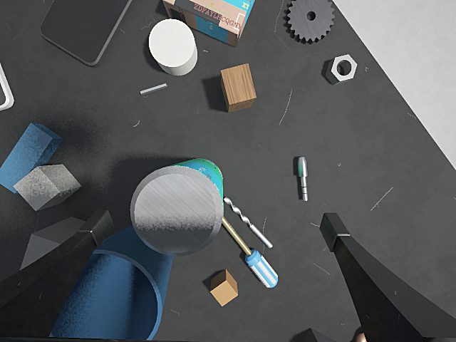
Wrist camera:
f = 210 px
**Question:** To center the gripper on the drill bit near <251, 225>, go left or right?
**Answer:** right

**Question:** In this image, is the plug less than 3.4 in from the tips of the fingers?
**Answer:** no

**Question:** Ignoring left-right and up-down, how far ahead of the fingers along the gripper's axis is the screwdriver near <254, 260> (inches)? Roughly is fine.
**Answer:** 3 in

